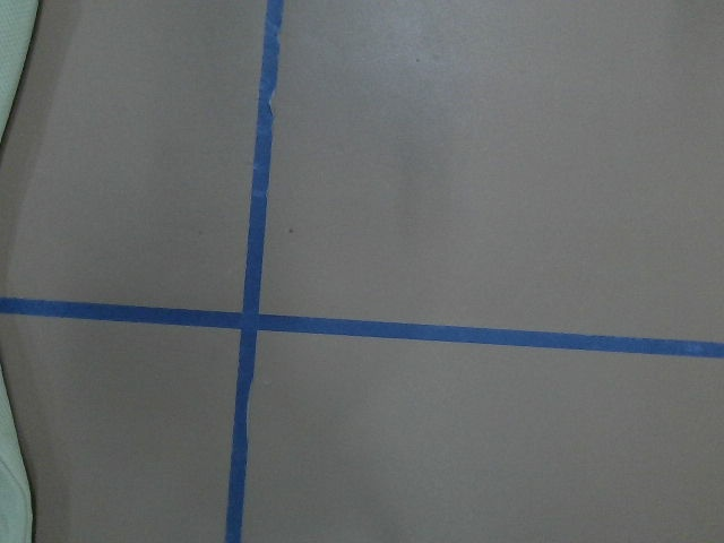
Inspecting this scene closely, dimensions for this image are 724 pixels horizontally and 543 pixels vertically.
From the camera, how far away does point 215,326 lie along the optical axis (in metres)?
0.318

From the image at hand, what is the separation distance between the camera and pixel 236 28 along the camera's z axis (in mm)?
315

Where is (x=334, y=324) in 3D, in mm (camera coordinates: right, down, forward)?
(-18, 33, 322)

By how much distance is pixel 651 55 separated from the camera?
12.87 inches

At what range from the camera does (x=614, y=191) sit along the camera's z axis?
1.076 ft

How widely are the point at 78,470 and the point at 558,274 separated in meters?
0.318

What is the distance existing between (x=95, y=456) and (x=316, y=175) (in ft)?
0.711

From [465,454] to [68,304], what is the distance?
0.850 feet

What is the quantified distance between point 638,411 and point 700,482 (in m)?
0.063

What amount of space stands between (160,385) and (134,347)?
2.8cm

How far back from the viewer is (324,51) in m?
0.318

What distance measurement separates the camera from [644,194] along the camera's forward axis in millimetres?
329

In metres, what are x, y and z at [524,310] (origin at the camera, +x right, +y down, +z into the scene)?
(0.100, 0.025, 0.327)

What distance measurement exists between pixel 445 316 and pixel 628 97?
179 millimetres

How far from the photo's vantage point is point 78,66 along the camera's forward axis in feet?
1.023

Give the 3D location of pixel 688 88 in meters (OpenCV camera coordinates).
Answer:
(0.205, -0.114, 0.328)

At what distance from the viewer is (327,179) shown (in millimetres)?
320

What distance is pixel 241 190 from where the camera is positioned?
31.8 centimetres
